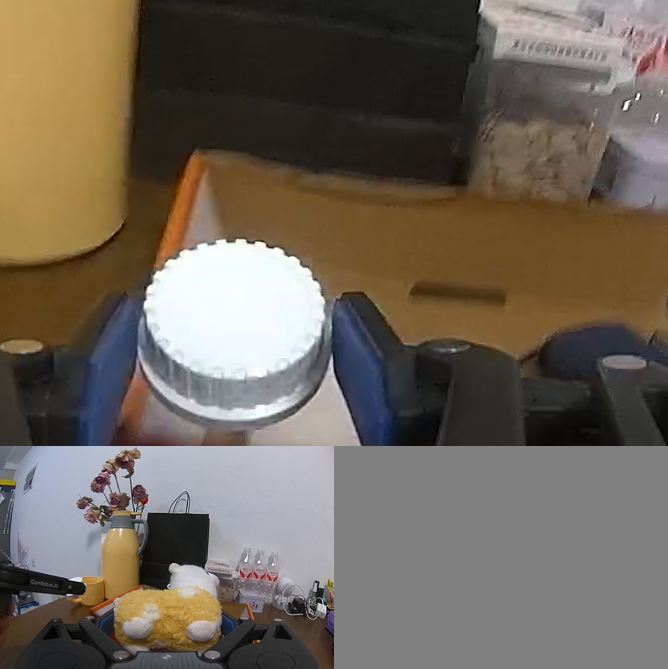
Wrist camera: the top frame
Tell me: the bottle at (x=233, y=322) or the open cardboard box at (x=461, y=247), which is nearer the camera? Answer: the bottle
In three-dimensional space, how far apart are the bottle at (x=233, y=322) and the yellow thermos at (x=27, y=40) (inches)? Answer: roughly 12.0 inches
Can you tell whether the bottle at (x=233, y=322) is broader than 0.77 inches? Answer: yes
